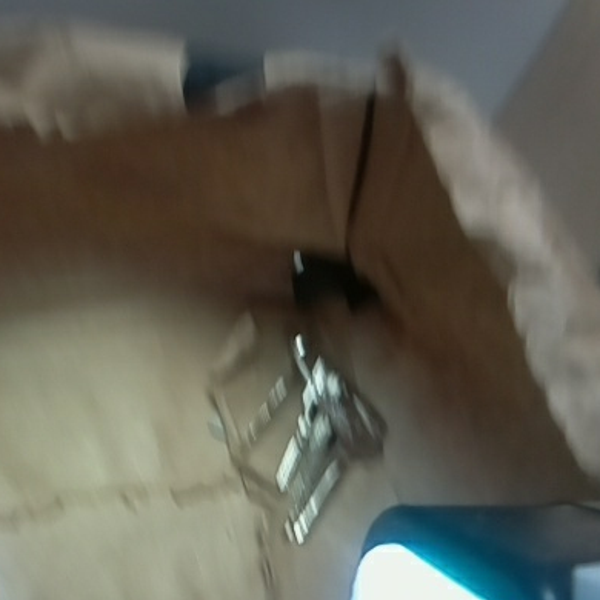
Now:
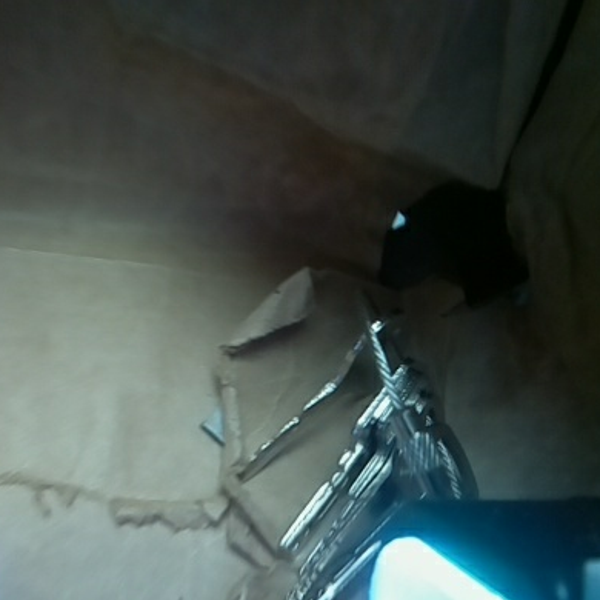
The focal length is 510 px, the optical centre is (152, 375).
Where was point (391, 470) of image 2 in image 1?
[330, 429]
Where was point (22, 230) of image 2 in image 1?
[52, 328]
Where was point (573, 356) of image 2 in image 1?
[417, 329]
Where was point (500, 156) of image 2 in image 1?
[342, 235]
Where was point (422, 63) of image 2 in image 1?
[287, 197]
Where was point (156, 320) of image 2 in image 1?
[159, 367]
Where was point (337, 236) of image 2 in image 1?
[259, 279]
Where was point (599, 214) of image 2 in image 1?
[402, 257]
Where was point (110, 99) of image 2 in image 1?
[92, 229]
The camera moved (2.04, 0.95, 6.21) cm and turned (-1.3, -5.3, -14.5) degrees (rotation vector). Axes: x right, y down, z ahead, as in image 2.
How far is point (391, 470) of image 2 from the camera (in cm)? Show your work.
Match in image 1: (330, 429)
Lens distortion: small
With the camera's turn undone = (330, 429) rotated by (1.3, 5.3, 14.5) degrees = (365, 469)
Disparity in x = 365 - 391 = -26 px
Pixels from centre = 365 - 152 = 213 px
Depth = (focal length * move right - pixels from centre * move ahead) / disparity = (510 * 2.04 - 213 * 6.21) / (-26) = (1040.4 - 1322.73) / (-26) = -282.33 / (-26) = 10.9 cm
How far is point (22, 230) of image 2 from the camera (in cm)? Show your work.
Match in image 1: (52, 328)
Lens distortion: small
With the camera's turn undone = (52, 328) rotated by (1.3, 5.3, 14.5) degrees = (116, 300)
Disparity in x = 116 - 22 = 94 px
Pixels from centre = 116 - 152 = -36 px
Depth = (focal length * move right - pixels from centre * move ahead) / disparity = (510 * 2.04 - (-36) * 6.21) / 94 = (1040.4 - (-223.56)) / 94 = 1263.96 / 94 = 13.4 cm
